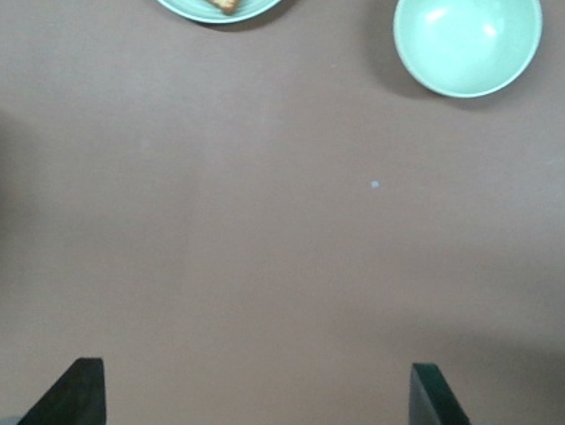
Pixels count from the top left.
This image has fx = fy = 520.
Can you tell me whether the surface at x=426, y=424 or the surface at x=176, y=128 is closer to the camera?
the surface at x=426, y=424

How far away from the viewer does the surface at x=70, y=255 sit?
594 mm

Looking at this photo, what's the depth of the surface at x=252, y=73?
553 mm

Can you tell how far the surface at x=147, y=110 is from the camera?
568 mm

